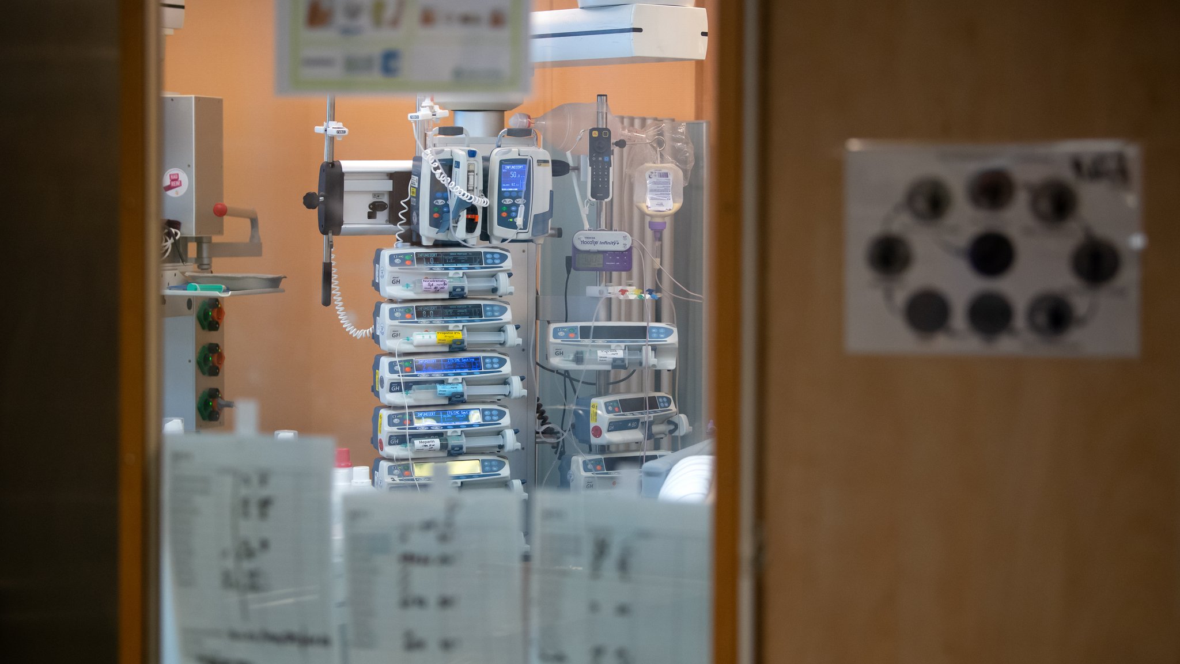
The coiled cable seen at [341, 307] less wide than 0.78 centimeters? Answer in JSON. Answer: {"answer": false}
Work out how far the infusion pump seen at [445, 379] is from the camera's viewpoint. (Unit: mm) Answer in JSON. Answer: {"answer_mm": 2684}
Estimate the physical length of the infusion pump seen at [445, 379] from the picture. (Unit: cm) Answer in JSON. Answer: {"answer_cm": 31.6}
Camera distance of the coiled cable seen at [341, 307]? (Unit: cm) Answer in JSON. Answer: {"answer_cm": 307.7}
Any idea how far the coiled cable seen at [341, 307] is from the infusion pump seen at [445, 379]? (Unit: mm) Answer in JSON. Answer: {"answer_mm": 517}
